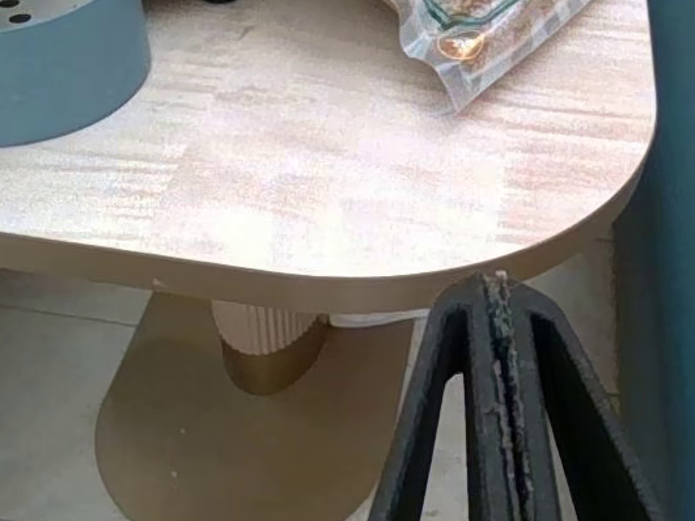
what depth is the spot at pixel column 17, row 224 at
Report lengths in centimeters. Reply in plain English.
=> Seen from the camera, the spot at pixel column 17, row 224 lies at a depth of 32.0 centimeters.
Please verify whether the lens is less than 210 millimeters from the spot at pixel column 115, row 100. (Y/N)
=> N
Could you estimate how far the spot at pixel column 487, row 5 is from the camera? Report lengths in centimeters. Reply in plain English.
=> Relative to the camera, the spot at pixel column 487, row 5 sits at a depth of 36.7 centimeters.
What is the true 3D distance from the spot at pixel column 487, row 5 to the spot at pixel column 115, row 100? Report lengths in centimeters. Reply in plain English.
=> The distance separating the spot at pixel column 487, row 5 and the spot at pixel column 115, row 100 is roughly 16.1 centimeters.
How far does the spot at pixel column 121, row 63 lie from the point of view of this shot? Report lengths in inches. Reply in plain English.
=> Relative to the camera, the spot at pixel column 121, row 63 sits at a depth of 14.2 inches.
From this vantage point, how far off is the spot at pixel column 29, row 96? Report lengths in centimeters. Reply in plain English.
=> From where the picture was taken, the spot at pixel column 29, row 96 is about 33.9 centimeters away.
